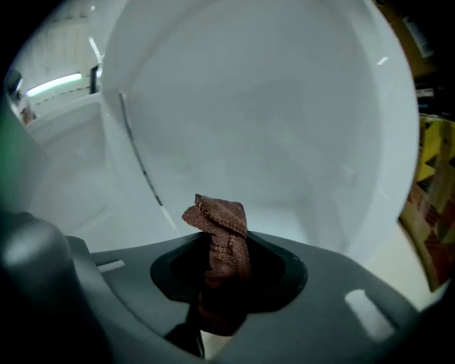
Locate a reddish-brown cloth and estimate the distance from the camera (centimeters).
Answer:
(221, 230), 8.6 centimeters

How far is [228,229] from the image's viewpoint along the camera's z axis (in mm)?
87

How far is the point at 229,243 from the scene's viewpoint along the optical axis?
0.081 metres

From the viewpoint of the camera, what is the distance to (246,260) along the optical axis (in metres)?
0.077

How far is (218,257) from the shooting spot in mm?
78

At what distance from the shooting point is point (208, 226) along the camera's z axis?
8.5 cm

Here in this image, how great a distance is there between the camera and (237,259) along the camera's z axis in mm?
76

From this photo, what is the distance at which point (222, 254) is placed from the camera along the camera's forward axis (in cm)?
7.9
